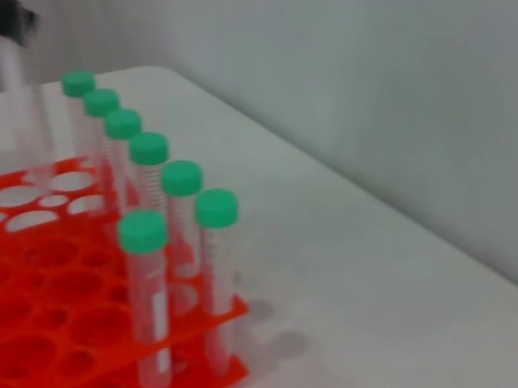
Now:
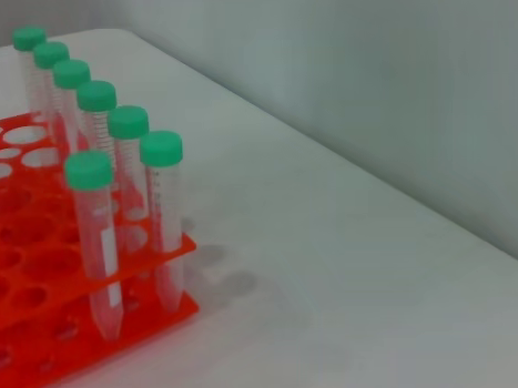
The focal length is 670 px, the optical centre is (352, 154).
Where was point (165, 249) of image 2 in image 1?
[216, 312]
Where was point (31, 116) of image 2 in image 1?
[78, 161]
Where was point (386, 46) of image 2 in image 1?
[440, 92]
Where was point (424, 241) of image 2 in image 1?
[480, 299]
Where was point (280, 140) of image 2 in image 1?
[325, 185]
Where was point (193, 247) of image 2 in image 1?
[244, 310]
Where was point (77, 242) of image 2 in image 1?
[126, 302]
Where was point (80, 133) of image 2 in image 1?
[130, 185]
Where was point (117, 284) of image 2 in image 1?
[166, 349]
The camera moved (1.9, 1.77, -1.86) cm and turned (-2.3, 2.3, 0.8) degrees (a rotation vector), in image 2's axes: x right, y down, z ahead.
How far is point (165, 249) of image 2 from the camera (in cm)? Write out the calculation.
In image 1: (216, 312)
Lens distortion: small
Corrected for the turn = (216, 312) rotated by (2.3, -2.3, -0.8) degrees = (191, 287)
Disparity in y = 287 - 249 = 38 px
Pixels from centre = 287 - 154 = 133 px
Depth = (focal length * move down - pixels from centre * move ahead) / disparity = (670 * 1.77 - 133 * (-1.86)) / 38 = (1185.9 - (-247.38)) / 38 = 1433.28 / 38 = 37.7 cm
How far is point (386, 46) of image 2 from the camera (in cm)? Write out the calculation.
In image 1: (440, 92)
Lens distortion: small
Corrected for the turn = (440, 92) rotated by (2.3, -2.3, -0.8) degrees = (412, 64)
Disparity in x = 412 - 386 = 26 px
Pixels from centre = 412 - 352 = 60 px
Depth = (focal length * move right - pixels from centre * move ahead) / disparity = (670 * 1.9 - 60 * (-1.86)) / 26 = (1273 - (-111.6)) / 26 = 1384.6 / 26 = 53.3 cm
